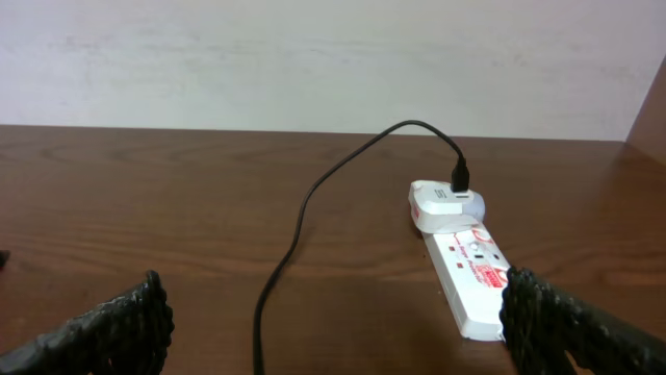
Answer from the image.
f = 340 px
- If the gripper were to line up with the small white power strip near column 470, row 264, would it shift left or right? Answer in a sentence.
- The side of the gripper that the small white power strip near column 470, row 264 is on is the right.
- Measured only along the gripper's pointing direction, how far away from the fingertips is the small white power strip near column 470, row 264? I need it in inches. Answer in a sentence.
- The approach-axis offset between the TCP and the small white power strip near column 470, row 264 is 6.9 in.
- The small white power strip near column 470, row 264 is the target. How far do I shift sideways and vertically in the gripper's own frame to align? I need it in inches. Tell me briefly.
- Shift 4.9 in right and 4.6 in down.
